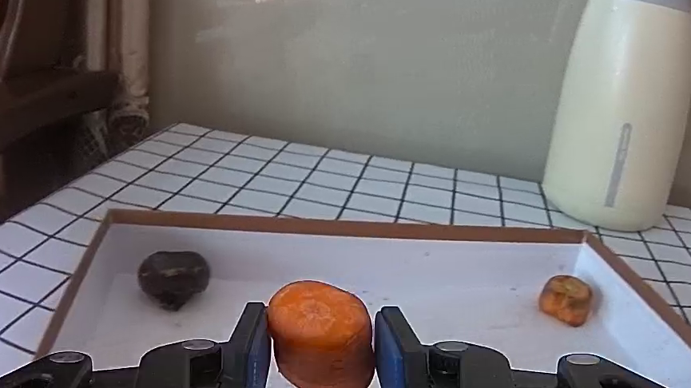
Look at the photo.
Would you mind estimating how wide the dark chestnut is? 4.0 cm.
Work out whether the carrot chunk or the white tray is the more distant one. The white tray.
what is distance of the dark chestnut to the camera 33.0 cm.
